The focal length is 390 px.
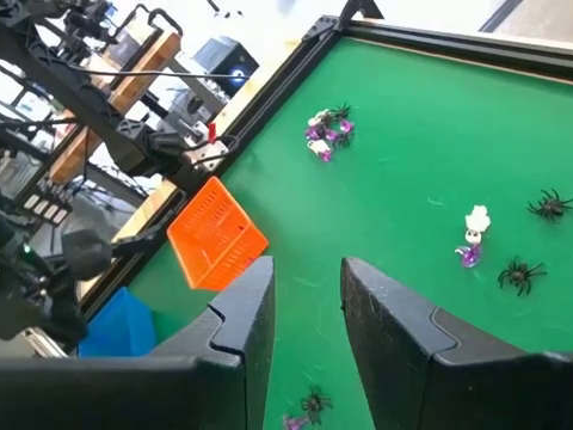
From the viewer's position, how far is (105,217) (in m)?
1.911

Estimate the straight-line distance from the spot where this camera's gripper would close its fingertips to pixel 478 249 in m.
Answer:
0.281

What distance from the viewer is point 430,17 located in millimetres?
1911

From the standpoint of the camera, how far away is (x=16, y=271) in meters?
0.401

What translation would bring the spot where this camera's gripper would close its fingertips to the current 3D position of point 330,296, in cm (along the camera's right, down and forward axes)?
(3.7, 6.9, 30.5)

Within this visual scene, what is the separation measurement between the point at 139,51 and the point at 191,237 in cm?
133.7

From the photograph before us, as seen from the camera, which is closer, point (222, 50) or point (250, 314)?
point (250, 314)

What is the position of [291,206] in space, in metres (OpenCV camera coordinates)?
(0.007, -0.012, 0.528)

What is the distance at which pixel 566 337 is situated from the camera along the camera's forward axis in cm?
27.3

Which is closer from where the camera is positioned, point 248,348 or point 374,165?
point 248,348

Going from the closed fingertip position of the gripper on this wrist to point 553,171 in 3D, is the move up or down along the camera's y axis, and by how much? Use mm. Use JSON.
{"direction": "up", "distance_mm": 55}

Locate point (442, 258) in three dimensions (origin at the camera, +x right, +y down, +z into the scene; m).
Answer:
(0.143, 0.040, 0.358)

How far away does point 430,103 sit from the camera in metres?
0.462

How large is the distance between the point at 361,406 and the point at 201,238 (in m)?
0.355

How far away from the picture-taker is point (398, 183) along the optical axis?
434 millimetres

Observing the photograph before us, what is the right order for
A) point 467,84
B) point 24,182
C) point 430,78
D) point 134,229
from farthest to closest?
point 24,182, point 134,229, point 430,78, point 467,84

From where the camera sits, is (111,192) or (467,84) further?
(111,192)

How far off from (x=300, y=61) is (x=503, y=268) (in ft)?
1.742

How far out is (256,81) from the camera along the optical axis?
75.7 cm

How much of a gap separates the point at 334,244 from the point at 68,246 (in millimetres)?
313

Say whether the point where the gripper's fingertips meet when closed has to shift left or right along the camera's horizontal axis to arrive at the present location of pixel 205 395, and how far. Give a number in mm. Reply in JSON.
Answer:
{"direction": "left", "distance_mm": 17}

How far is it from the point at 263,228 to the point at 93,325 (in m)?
0.309

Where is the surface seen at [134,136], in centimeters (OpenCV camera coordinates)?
(-23.4, -12.0, 59.2)

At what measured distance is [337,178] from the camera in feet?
1.635

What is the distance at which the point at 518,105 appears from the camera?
1.268 ft

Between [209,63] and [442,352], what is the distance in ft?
7.485

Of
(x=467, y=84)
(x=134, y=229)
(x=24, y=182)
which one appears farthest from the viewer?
(x=24, y=182)
